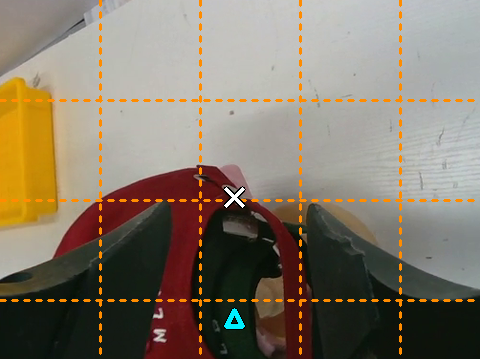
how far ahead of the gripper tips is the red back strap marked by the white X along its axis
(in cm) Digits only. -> 3.8
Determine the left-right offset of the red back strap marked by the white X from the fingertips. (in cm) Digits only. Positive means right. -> -0.4
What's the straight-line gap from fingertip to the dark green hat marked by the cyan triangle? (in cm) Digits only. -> 6.1
